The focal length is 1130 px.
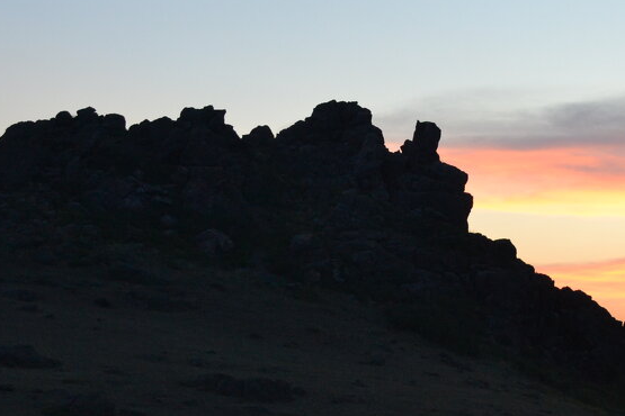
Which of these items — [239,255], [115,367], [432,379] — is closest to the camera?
[115,367]

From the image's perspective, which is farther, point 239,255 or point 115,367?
point 239,255

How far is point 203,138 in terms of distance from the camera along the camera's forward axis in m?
78.7

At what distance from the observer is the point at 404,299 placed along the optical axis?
6482 centimetres

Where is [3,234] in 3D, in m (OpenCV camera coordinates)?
(-17.12, 1.43, 64.32)

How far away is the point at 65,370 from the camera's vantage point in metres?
43.3

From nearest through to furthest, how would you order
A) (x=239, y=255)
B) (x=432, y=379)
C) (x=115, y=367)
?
(x=115, y=367) < (x=432, y=379) < (x=239, y=255)

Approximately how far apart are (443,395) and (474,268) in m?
22.0

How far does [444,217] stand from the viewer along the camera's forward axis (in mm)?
76287

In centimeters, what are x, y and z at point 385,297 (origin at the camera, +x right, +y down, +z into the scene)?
(420, 510, 6500)

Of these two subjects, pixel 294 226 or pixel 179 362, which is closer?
pixel 179 362

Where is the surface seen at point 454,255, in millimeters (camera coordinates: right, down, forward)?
(8928, 3009, 71116)

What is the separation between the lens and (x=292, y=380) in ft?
152

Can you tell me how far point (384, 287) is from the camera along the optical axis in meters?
65.8

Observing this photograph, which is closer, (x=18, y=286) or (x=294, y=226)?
(x=18, y=286)

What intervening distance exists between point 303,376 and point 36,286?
1705cm

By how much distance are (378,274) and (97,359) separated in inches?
963

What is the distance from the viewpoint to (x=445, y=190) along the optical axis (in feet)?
258

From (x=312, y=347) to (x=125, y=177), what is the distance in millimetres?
24185

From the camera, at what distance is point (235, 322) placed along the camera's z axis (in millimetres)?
56893

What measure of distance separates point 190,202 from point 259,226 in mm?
4642

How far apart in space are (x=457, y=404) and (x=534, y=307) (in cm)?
2272

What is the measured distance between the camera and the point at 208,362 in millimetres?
47749
